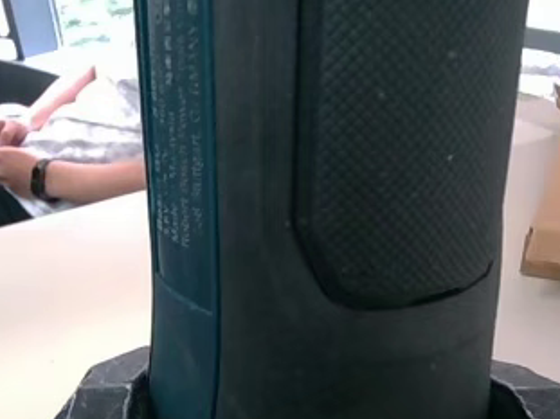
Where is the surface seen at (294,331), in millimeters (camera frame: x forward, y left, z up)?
(62, -1, -11)

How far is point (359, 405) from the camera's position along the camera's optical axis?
0.064 metres

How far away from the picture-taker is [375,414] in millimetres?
65

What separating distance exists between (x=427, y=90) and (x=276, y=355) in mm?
26

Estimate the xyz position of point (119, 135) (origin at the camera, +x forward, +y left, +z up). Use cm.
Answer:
(113.2, 25.4, 11.5)

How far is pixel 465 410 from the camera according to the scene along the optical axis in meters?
0.071

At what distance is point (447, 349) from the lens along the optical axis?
6.6cm

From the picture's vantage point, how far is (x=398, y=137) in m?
0.060

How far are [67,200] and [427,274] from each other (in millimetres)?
1095

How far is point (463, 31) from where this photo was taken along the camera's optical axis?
0.199ft

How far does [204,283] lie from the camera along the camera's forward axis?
6.4 cm

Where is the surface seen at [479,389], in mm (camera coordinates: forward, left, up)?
(72, -21, -19)

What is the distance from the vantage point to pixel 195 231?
0.064 meters

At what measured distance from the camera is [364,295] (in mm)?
62

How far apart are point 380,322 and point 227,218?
16 millimetres
